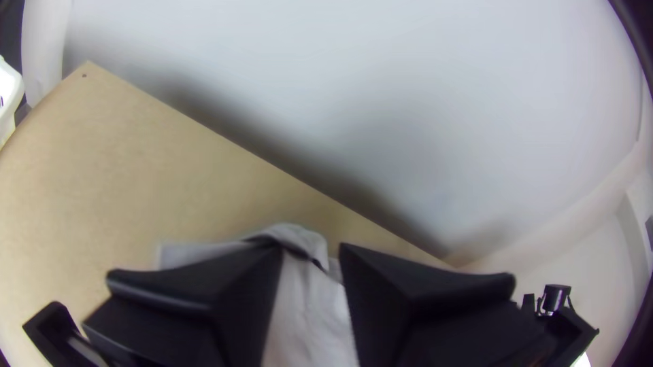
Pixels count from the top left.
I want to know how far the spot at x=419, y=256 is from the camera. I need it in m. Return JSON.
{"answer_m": 0.427}

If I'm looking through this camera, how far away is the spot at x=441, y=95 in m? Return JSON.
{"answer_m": 0.377}

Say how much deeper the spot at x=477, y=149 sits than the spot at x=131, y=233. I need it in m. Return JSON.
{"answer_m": 0.300}

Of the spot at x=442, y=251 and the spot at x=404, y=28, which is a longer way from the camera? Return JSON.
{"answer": "spot at x=442, y=251"}

